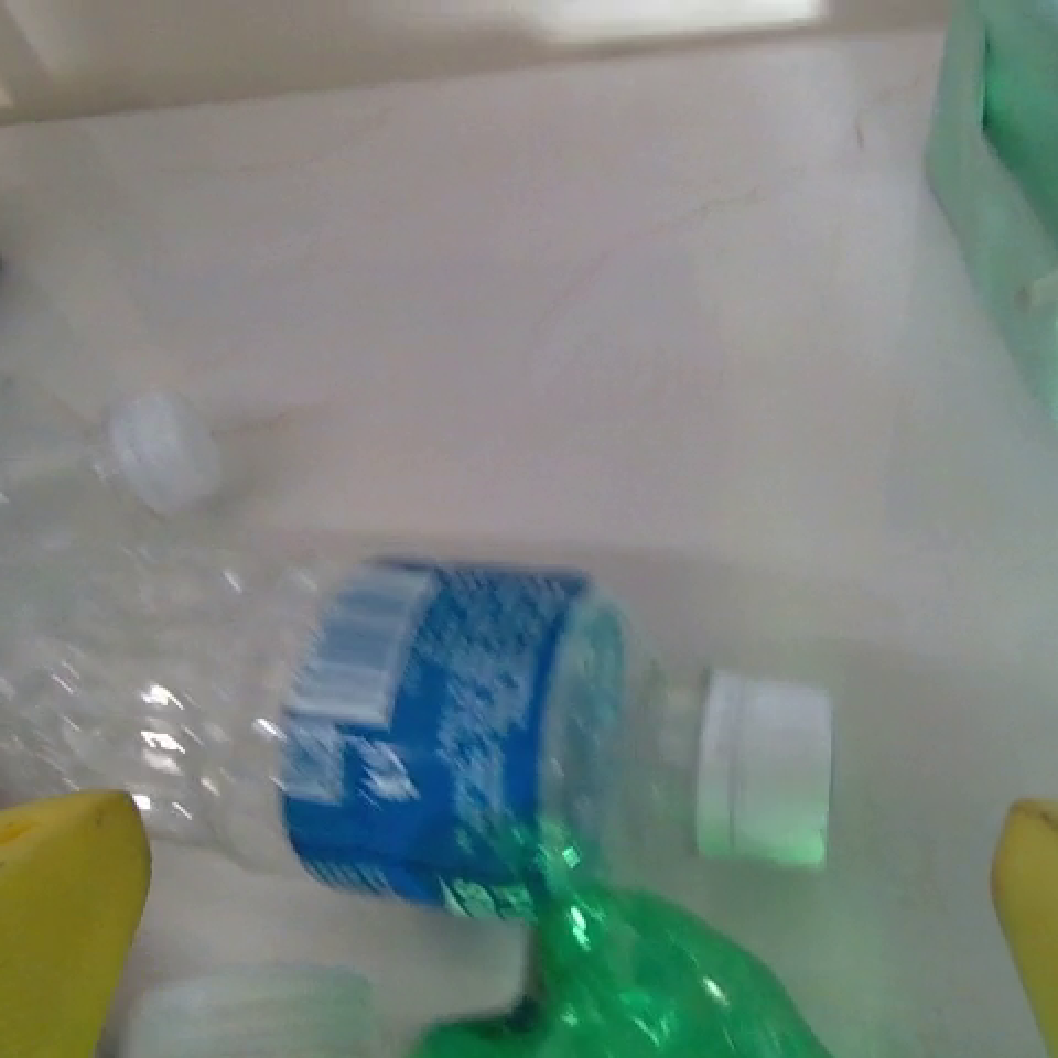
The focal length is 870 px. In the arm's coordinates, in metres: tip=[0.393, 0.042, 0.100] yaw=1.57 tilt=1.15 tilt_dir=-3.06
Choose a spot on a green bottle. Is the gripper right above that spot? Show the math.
Green bottle: at (631, 981)
Where the gripper would land: (617, 926)
Offset right in the image ≈ 0.002 m
Offset up in the image ≈ -0.007 m
Image right, in the arm's axes = (cos(yaw), sin(yaw)) = (cos(1.57), sin(1.57)) = (0.001, 1.000)
Image up, in the arm's axes = (-sin(yaw), cos(yaw)) = (-1.000, 0.001)
Move = offset right · image right + offset up · image up = 0.002 · (0.001, 1.000) + (-0.007) · (-1.000, 0.001) = (0.007, 0.002) m
Goal = tip + move = (0.393, 0.042) + (0.007, 0.002) = (0.400, 0.044) m
Length of the move = √(0.007² + 0.002²) = 0.007 m
Lined up (within 0.02 m)? 0.007 < 0.02, so yes
